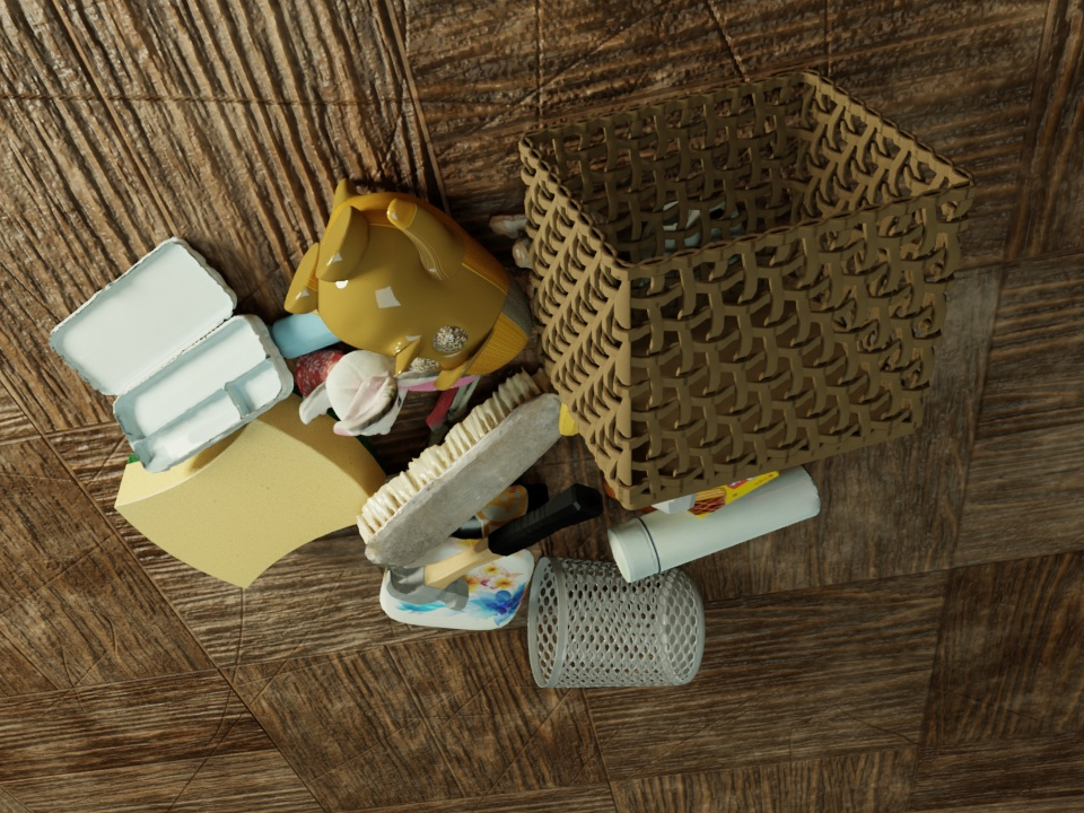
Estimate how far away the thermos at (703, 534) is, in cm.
115.8
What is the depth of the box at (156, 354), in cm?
101.5
